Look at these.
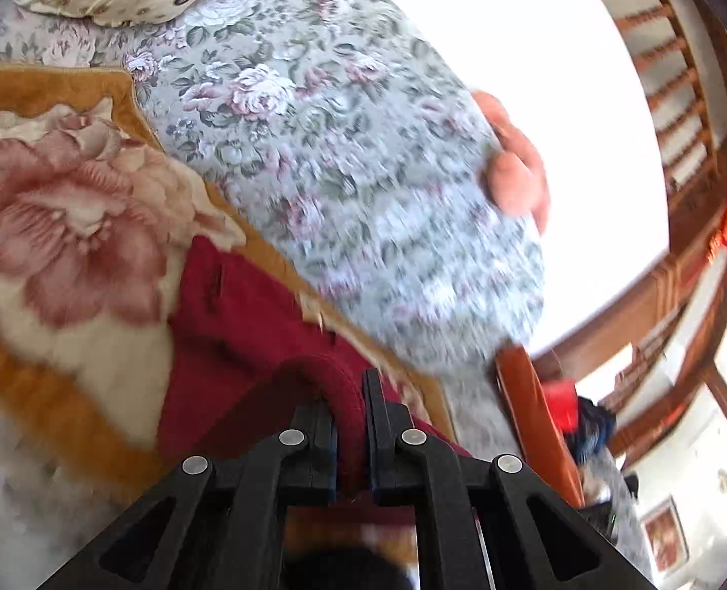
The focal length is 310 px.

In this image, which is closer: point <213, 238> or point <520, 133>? point <213, 238>
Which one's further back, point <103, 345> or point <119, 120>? point <119, 120>
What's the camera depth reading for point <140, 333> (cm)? 21.7 cm
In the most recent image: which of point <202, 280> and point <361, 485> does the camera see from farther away point <202, 280>
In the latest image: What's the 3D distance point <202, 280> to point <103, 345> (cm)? 14.4 cm
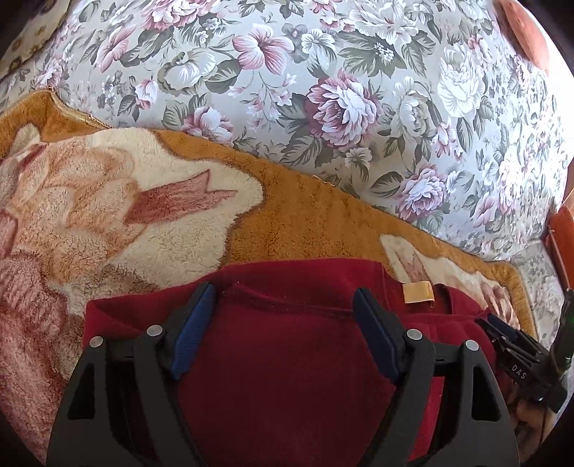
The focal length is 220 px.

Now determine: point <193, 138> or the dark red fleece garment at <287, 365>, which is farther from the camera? point <193, 138>
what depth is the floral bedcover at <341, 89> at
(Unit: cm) 19.0 cm
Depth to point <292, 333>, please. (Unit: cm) 11.3 cm
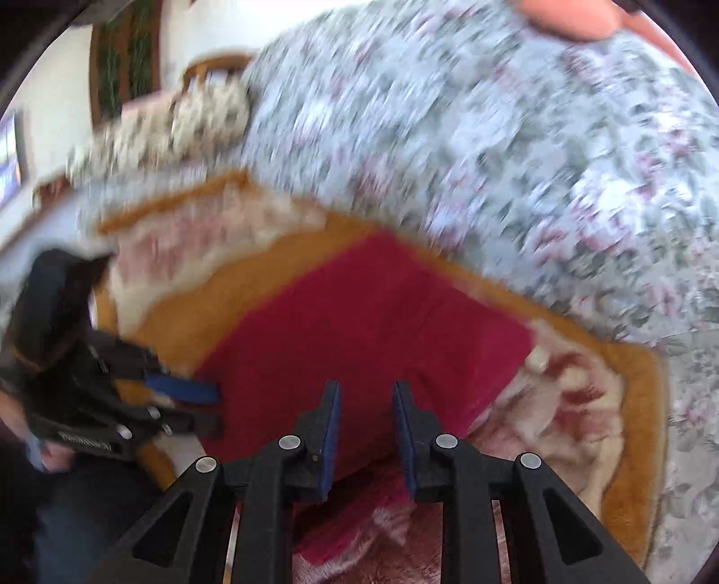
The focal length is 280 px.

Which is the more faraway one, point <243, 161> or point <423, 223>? point <243, 161>
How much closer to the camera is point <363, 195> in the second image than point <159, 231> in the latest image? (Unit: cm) 21.1 cm
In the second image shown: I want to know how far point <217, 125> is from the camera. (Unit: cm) 20.7 cm
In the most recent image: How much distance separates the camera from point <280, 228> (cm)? 45.3 cm
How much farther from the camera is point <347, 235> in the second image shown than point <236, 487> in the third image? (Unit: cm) 13.5 cm
